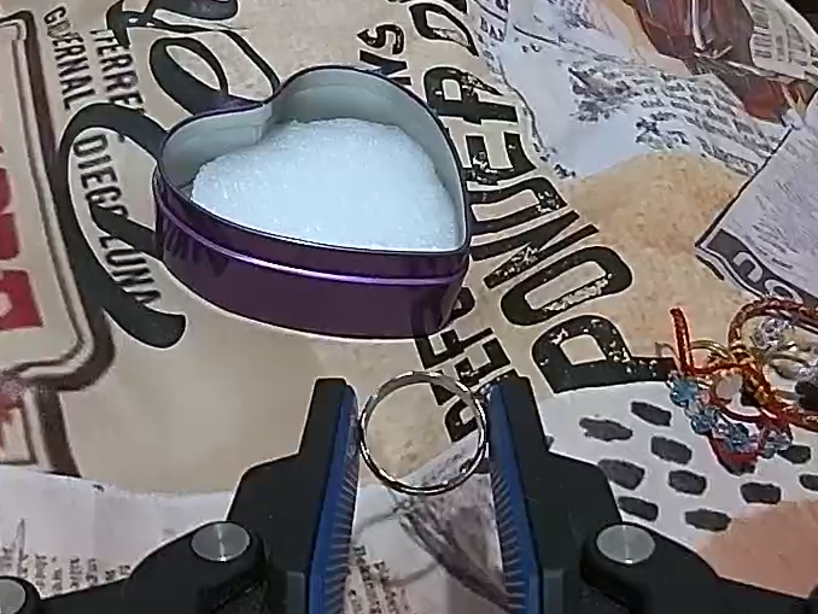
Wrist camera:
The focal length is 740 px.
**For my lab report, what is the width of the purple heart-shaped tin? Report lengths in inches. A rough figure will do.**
Roughly 4in

